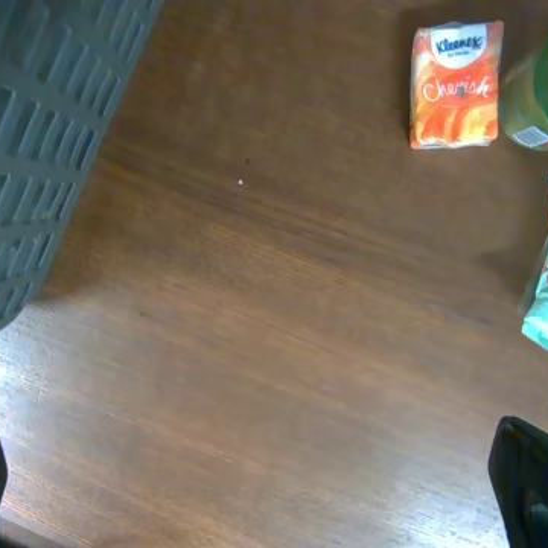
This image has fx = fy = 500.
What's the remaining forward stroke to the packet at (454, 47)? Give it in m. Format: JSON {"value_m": 0.28}
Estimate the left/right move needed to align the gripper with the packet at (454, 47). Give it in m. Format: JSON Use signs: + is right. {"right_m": 0.13}
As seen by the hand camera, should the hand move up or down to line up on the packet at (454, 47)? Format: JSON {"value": "up"}
